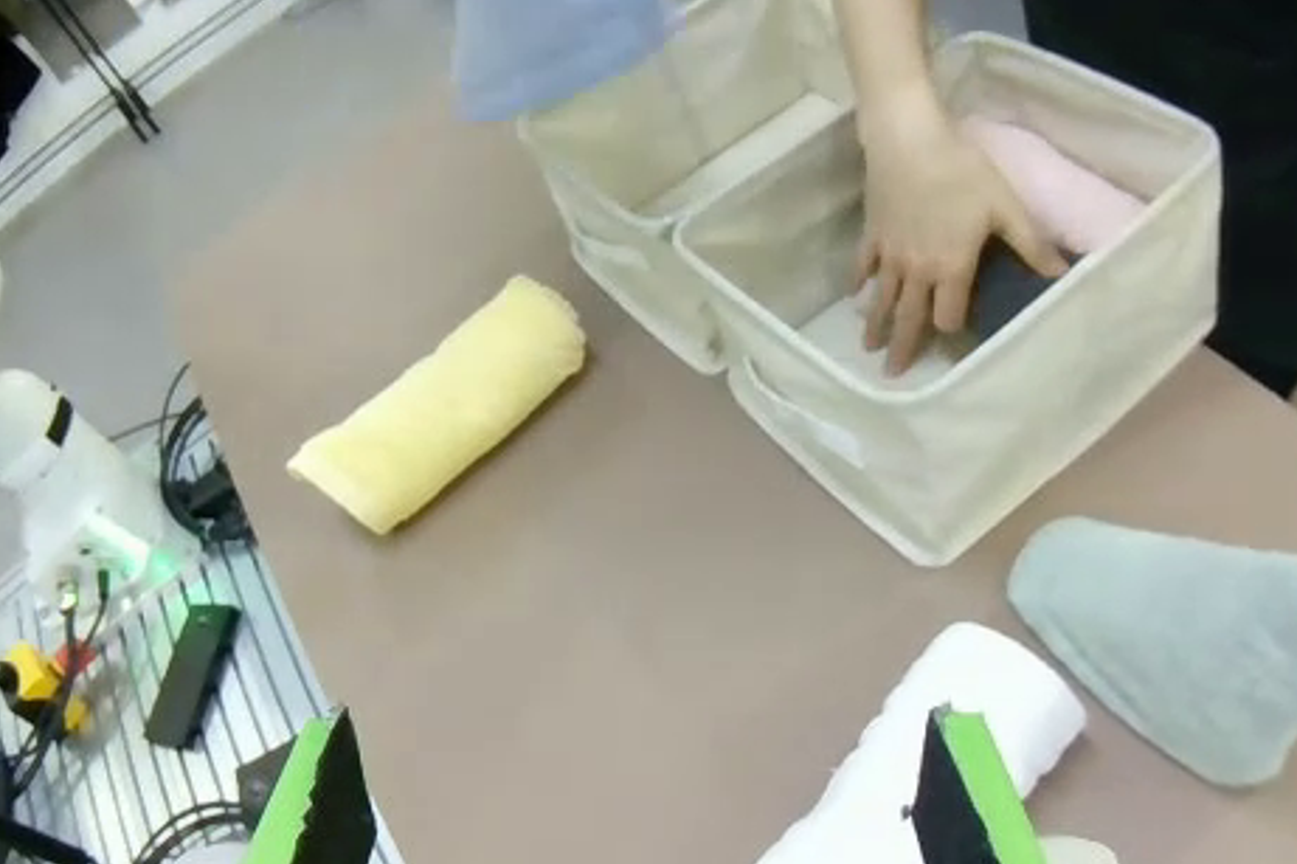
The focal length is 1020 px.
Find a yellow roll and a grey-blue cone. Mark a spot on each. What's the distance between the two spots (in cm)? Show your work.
Yellow roll: pixel (403, 448), depth ≈ 70.0 cm
Grey-blue cone: pixel (1216, 645), depth ≈ 36.0 cm
Difference across the image ≈ 40.1 cm
Depth difference = 70.0 − 36.0 = 34.0 cm
Straight-line distance = √(difference across the image² + depth difference²) = √(40.1² + 34.0²) = 52.6 cm
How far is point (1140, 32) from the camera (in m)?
0.627
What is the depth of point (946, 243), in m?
0.557
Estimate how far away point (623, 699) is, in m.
0.595
